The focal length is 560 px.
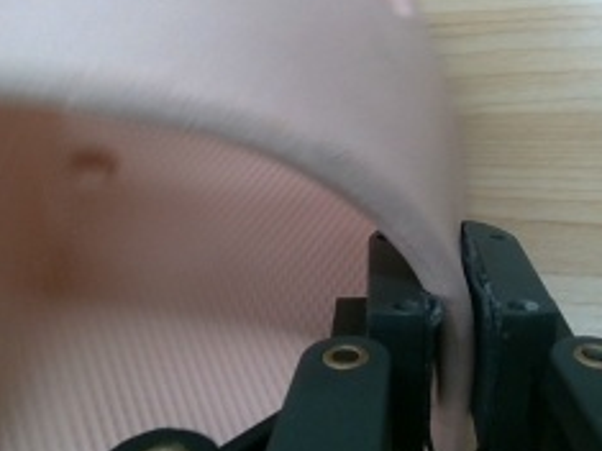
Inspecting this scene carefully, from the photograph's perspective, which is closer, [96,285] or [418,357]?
[418,357]

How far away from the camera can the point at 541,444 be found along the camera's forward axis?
70 mm

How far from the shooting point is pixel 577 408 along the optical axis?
58mm

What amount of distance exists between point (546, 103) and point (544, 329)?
0.317 ft

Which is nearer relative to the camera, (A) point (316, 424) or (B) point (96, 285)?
(A) point (316, 424)

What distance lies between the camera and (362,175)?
0.081 m

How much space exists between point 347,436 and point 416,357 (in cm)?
2.1

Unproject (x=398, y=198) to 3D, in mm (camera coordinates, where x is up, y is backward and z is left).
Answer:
(4, -82, -15)

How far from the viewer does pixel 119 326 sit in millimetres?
163

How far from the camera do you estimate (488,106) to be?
6.04 inches

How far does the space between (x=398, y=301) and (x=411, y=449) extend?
0.070ft

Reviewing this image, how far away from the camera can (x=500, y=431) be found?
0.074m

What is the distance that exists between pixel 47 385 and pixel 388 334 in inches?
4.31

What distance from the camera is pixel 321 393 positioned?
0.065m

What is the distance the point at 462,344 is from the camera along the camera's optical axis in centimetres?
8.2

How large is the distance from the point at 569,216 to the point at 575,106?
0.033 metres

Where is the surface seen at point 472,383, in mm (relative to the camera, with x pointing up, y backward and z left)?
(-25, -83, -27)

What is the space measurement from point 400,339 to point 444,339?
11mm

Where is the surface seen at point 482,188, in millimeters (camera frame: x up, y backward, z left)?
(10, -143, -48)

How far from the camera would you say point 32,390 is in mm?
150
